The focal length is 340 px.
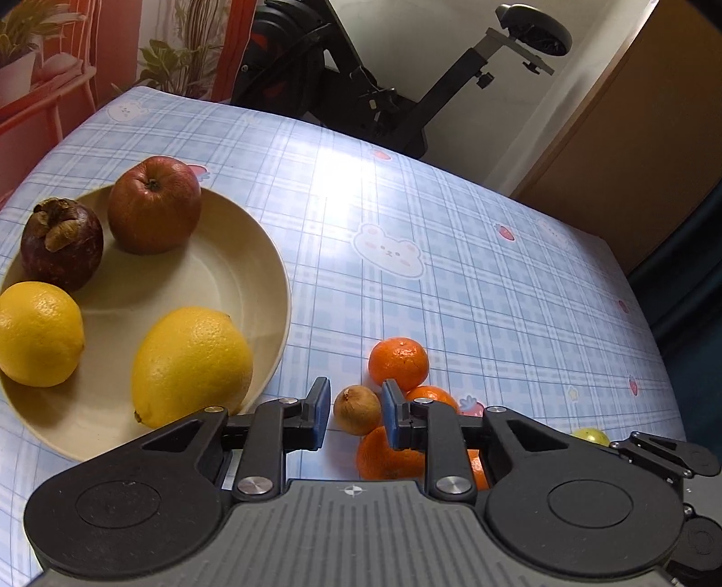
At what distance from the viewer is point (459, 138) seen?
42.37 inches

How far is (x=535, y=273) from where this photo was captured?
1.159 ft

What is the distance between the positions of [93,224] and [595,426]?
0.441 m

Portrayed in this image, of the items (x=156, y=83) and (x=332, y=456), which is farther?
(x=156, y=83)

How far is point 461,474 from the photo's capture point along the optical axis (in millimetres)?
64

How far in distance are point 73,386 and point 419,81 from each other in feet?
4.096

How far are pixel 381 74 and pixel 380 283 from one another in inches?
43.81

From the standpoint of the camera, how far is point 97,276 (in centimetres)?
16.5

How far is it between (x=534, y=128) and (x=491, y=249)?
72.1cm

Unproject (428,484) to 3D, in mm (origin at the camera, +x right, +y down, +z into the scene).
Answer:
(15, 37, 62)

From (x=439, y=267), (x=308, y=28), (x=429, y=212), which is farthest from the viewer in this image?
(x=308, y=28)

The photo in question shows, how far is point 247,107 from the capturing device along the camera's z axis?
97.2 centimetres

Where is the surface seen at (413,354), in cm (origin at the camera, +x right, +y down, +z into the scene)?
(3.3, 2.8, 19.3)

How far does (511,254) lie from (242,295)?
296mm

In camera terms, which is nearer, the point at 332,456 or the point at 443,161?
the point at 332,456

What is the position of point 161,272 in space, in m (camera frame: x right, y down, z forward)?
(-0.125, -0.021, 0.188)

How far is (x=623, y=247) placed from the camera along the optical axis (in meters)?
0.534

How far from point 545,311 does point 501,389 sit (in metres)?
0.132

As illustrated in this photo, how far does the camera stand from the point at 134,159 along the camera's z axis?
239 mm

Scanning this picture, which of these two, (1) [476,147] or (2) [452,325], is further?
(1) [476,147]

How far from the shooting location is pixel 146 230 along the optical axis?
161 mm

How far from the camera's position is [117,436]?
0.420 ft

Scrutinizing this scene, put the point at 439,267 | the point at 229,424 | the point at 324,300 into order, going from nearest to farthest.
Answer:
the point at 229,424, the point at 324,300, the point at 439,267
